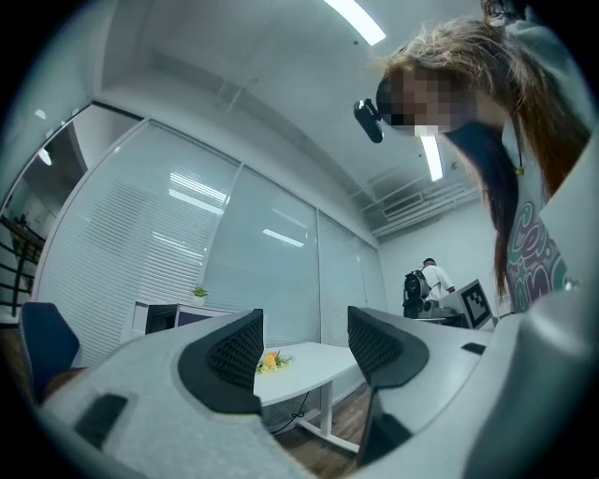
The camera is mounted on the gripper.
Along the camera's viewing axis, the spot at pixel (255, 217) is 3.9 ft out.
The spot at pixel (388, 249) is at a depth of 10.5 ft.
Given the spot at pixel (322, 171) and the spot at pixel (295, 141), the farther one from the lens is the spot at pixel (322, 171).
The distance separating the spot at pixel (418, 160) and the spot at pixel (433, 250) is roughly 6.2 ft.
Straight-line distance, the spot at pixel (255, 217) to the spot at pixel (322, 171): 6.1 ft.
